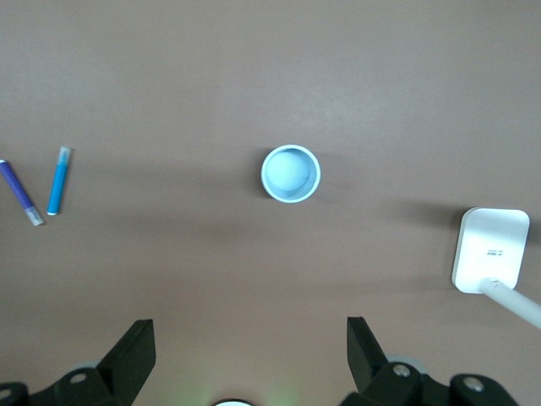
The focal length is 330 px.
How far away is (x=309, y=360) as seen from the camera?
2.225 feet

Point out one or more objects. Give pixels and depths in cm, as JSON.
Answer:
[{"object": "blue cup", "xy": [291, 173], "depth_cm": 59.0}]

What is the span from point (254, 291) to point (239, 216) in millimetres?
153

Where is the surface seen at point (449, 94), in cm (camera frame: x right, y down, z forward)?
(31.1, -19.4, 57.1)

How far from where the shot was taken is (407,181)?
60.2cm

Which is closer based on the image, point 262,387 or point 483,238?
point 483,238

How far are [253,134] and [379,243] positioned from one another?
314 millimetres

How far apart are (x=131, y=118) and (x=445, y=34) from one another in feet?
1.85

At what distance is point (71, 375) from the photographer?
0.10 metres

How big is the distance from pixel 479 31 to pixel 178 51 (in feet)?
1.68

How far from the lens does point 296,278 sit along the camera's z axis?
25.24 inches

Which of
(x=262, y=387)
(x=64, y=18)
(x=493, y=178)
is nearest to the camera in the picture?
(x=64, y=18)

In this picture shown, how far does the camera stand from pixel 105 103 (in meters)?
0.57

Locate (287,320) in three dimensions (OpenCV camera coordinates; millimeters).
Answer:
(31, 235, 659)

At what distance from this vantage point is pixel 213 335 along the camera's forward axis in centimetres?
66.6

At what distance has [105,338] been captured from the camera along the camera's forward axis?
0.67m

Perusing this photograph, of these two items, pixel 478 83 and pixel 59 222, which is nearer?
pixel 478 83

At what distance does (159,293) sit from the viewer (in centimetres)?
64.8
